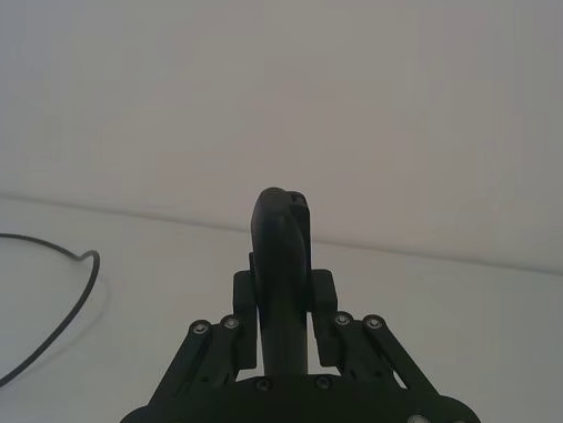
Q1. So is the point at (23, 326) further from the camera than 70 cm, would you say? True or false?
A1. False

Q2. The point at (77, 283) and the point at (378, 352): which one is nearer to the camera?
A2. That's the point at (378, 352).

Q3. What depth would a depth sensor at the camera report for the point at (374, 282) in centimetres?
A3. It's 38.9 cm away.

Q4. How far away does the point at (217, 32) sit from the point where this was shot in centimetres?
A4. About 43.1 cm from the camera.

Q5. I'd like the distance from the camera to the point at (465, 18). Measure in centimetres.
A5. I'd say 37.0 cm.

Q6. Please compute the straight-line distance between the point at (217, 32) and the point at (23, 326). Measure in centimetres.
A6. About 31.6 cm.

